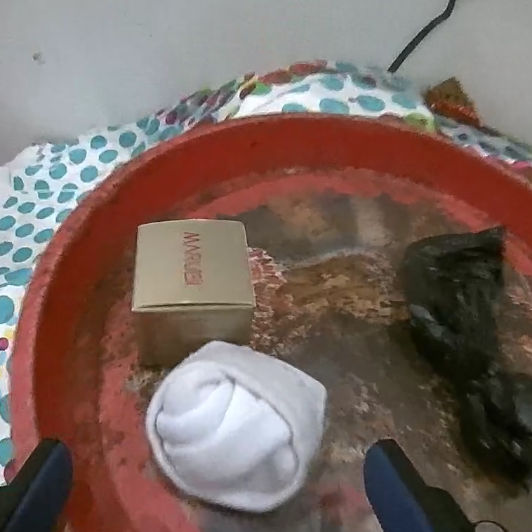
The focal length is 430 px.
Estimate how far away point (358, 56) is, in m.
0.362
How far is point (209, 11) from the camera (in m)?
0.371
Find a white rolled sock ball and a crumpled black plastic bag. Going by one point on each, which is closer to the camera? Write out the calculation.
White rolled sock ball: at (238, 424), depth ≈ 12.4 cm
Crumpled black plastic bag: at (480, 344), depth ≈ 15.1 cm
Depths: 12.4 < 15.1
Answer: white rolled sock ball
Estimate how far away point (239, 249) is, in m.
0.166
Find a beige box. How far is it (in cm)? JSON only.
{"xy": [192, 274], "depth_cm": 15.7}
